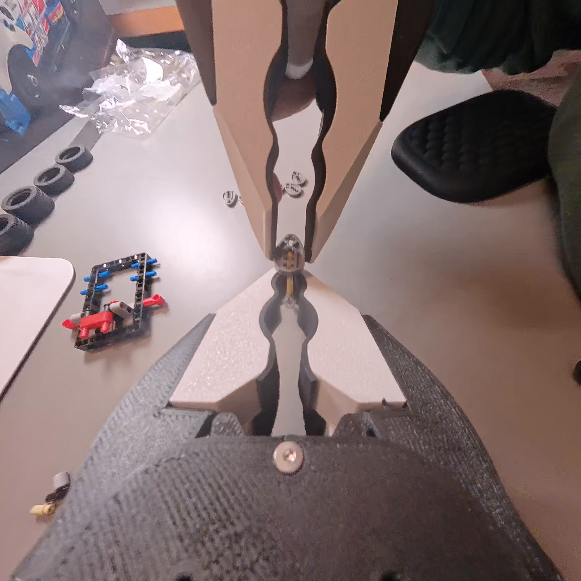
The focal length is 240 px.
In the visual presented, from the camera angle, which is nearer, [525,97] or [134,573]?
[134,573]

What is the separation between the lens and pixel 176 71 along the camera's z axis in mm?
413

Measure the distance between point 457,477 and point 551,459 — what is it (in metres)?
0.160

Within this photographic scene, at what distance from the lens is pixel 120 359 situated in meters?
0.202

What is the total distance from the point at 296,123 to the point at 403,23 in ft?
0.930

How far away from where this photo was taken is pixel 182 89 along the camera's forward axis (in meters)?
0.409

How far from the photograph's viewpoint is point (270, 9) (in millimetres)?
85

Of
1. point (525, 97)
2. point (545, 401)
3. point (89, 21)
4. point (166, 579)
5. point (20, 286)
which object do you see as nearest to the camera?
point (166, 579)

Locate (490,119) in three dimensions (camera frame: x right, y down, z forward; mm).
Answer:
(214, -183, 261)

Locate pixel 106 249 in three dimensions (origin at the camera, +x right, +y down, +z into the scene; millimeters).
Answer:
(-199, -44, 264)

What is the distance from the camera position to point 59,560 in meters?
0.040

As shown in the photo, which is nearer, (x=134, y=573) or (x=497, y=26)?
(x=134, y=573)

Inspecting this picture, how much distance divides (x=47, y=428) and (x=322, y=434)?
20.4cm

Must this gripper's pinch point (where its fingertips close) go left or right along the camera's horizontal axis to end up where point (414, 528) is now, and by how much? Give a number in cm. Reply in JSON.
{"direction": "right", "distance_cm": 2.1}

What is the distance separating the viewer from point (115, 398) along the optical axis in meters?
0.187

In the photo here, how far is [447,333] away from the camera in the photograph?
0.182 metres

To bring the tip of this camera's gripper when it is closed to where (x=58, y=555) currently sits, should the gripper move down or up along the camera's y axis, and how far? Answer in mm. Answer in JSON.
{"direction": "down", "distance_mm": 59}

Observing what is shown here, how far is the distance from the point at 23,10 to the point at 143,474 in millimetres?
621

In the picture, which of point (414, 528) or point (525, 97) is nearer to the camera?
point (414, 528)

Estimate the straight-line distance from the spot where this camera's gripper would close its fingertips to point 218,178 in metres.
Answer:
0.212

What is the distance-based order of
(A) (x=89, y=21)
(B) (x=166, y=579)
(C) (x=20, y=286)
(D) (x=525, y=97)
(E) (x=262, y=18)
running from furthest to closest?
(A) (x=89, y=21) > (D) (x=525, y=97) > (C) (x=20, y=286) > (E) (x=262, y=18) > (B) (x=166, y=579)

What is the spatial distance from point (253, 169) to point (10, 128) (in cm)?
51.0

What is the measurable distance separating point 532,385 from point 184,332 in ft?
0.836

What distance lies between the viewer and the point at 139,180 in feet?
1.041

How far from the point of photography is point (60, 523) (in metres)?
0.044

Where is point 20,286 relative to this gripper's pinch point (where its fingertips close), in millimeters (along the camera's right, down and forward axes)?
(-275, 10, 96)

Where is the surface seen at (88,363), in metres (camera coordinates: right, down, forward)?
(-0.168, 0.061, 0.203)
